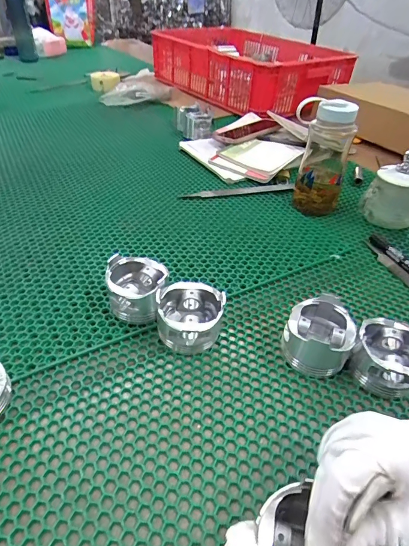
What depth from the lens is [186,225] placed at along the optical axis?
57.7 centimetres

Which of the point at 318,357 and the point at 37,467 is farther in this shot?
the point at 318,357

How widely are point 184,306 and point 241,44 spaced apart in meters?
1.254

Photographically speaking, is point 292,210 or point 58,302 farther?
point 292,210

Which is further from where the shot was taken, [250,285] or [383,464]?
[250,285]

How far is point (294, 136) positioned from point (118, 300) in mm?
579

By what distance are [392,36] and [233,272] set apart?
2038mm

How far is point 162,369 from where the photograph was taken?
37.8cm

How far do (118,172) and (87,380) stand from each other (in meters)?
0.484

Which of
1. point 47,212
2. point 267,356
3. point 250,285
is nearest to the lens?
point 267,356

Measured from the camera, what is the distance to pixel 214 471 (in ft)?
0.991

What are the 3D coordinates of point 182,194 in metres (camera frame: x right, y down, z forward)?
(-0.041, -0.148, 0.655)

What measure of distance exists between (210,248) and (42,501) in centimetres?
36.5

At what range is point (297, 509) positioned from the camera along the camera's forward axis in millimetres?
273

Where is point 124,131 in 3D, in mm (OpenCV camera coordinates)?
(-202, -356, 881)

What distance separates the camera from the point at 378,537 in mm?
209

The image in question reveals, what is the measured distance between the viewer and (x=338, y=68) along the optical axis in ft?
3.058

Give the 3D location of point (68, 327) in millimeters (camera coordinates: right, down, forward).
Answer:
(-158, 63, 406)

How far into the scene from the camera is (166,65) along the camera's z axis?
3.792 ft

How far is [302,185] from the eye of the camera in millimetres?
601

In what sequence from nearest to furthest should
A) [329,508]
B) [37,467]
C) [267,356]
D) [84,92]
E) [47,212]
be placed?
[329,508]
[37,467]
[267,356]
[47,212]
[84,92]

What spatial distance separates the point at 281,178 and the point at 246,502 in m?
0.580

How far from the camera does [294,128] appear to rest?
769 millimetres
